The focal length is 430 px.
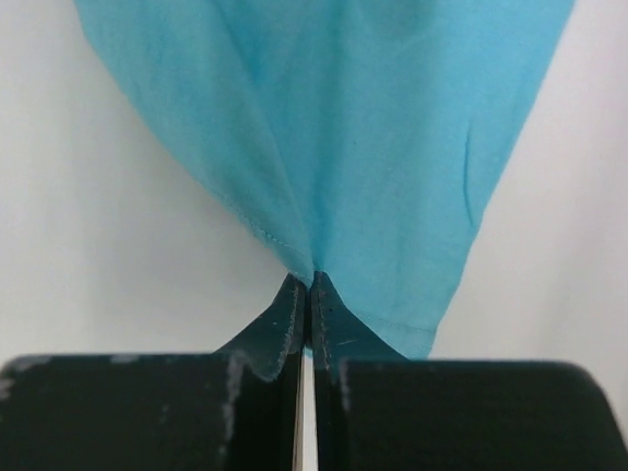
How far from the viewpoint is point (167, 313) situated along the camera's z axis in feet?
0.560

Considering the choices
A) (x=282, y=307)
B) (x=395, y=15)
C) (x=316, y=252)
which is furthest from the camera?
(x=316, y=252)

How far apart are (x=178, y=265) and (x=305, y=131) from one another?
7.1 centimetres

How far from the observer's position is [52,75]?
148 millimetres

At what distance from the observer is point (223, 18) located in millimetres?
146

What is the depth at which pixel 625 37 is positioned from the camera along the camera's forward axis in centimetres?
15.9

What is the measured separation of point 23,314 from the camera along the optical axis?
0.167m

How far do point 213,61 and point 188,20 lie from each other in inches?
0.60

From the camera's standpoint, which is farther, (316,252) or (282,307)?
(316,252)

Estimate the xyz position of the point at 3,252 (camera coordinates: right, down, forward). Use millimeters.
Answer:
(-118, 7, 161)

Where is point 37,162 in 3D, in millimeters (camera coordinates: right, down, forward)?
(-101, -27, 154)

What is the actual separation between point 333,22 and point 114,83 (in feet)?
0.263

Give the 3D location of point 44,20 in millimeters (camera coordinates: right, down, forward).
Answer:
(-92, -73, 144)

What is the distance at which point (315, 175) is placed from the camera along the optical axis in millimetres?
162

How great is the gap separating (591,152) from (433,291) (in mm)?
84

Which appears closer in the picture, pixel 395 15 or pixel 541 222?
pixel 395 15

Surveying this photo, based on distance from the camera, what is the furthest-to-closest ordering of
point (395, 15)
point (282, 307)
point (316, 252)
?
point (316, 252), point (395, 15), point (282, 307)

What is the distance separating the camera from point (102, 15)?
0.465 ft

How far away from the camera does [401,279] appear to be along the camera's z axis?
17.0 cm

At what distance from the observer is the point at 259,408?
0.043 meters

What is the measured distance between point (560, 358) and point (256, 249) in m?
0.143

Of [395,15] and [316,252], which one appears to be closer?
[395,15]

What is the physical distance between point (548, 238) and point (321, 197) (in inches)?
3.79
